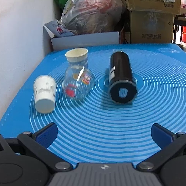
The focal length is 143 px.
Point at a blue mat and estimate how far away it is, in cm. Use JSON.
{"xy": [162, 99], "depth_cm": 34.5}
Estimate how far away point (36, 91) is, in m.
0.324
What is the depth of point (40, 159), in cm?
6.3
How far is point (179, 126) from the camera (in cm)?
27.0
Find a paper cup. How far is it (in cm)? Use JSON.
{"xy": [77, 57], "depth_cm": 40.0}
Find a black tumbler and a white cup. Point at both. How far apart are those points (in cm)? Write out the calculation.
Black tumbler: pixel (122, 76), depth ~ 32.6 cm
White cup: pixel (44, 93), depth ~ 31.6 cm
Offset in the image plane ~ 18.6 cm
Depth offset = 32.6 - 31.6 = 1.0 cm
Total distance = sqrt(offset in the image plane**2 + depth offset**2) = sqrt(18.6**2 + 1.0**2) = 18.6 cm
